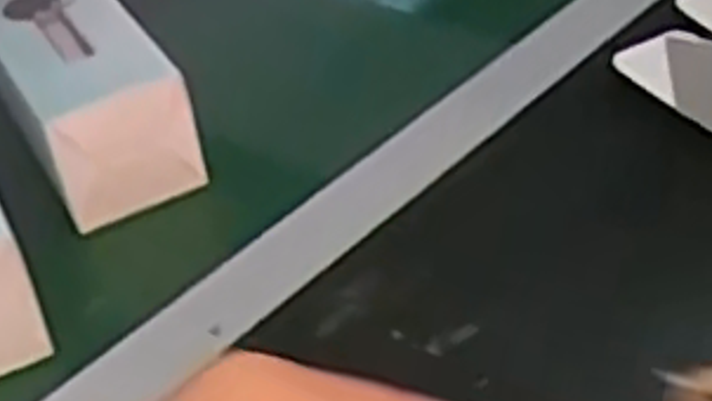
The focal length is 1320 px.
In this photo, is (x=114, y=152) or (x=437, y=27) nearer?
(x=114, y=152)

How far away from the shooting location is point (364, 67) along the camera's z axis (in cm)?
78.9

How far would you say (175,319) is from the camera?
1.676 ft

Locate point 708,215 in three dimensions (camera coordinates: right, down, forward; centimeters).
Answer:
(14.3, 0.6, 52.6)

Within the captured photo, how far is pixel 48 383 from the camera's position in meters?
0.521

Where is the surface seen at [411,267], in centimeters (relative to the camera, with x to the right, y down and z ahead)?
(2.2, 2.6, 51.6)

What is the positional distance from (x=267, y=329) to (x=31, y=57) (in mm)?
183

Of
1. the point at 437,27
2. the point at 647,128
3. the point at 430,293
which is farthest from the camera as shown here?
the point at 437,27

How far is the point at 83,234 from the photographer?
1.895ft

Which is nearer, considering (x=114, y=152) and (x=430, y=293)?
(x=430, y=293)

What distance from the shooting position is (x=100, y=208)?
574mm

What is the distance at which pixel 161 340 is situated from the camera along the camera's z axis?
505 millimetres

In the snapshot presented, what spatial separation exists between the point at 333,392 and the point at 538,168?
346mm

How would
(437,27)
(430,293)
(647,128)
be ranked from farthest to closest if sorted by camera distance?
(437,27), (647,128), (430,293)

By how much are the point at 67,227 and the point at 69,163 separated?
0.031m

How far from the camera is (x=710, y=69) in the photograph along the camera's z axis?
51.9 cm

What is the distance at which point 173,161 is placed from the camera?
57.8cm

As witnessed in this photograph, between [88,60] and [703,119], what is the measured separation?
0.267m

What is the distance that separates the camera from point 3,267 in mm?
502

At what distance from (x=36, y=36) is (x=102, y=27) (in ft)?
0.095

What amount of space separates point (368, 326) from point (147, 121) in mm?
139

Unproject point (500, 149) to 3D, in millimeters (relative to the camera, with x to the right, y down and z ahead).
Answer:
(60, -21, 544)
